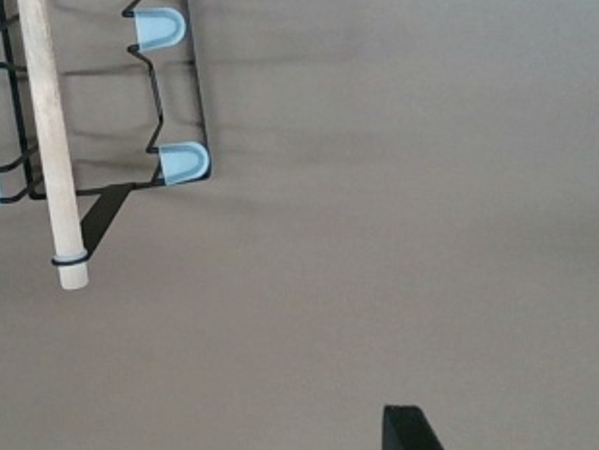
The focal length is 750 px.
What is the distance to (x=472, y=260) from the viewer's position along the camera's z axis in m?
0.570

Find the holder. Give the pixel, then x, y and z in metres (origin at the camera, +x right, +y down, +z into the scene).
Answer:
(70, 43), at (-0.159, -0.126, 0.499)

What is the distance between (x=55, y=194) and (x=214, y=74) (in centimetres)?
20.5

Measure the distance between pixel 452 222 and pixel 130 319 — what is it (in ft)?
0.808

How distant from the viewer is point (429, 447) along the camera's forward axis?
0.458 feet

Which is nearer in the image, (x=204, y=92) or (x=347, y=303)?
(x=204, y=92)

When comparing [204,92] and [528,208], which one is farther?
[528,208]

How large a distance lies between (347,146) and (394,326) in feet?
0.463

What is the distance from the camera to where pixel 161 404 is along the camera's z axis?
58.3 centimetres

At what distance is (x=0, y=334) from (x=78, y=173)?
140 millimetres

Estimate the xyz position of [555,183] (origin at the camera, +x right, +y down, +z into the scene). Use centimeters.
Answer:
(18.1, -3.1, 55.9)

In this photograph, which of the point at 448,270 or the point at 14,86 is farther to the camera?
the point at 448,270

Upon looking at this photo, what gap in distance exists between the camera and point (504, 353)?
0.594 metres

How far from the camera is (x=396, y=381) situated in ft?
1.945

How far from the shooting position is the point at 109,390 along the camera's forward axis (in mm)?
576

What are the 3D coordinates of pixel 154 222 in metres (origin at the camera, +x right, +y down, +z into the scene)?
(-0.106, -0.002, 0.541)

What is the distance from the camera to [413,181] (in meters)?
0.550

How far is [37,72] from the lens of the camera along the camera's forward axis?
327 millimetres
